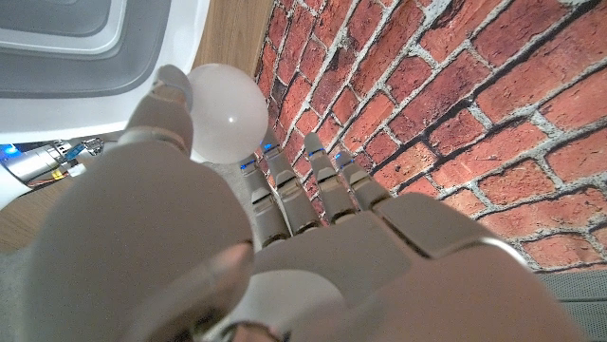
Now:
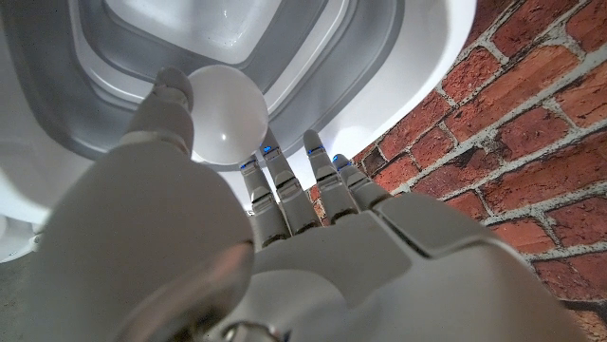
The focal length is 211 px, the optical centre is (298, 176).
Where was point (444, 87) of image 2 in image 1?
[304, 0]
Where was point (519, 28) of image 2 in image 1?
out of view
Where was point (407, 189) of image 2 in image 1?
[308, 105]
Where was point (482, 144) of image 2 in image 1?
[341, 44]
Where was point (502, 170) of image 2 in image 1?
[357, 60]
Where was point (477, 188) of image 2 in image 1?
[348, 83]
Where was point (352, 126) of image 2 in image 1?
[183, 28]
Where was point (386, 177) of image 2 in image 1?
[290, 101]
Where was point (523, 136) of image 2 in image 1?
[361, 26]
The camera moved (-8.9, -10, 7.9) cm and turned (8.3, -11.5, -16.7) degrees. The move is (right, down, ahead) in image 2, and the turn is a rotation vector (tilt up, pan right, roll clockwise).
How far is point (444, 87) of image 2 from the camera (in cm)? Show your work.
Match in image 1: (304, 0)
Lens distortion: small, but non-square pixels can throw off triangulation
Estimated depth ≈ 43.2 cm
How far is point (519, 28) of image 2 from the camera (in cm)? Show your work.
Match in image 1: out of view, so can't triangulate
Estimated depth ≈ 33.2 cm
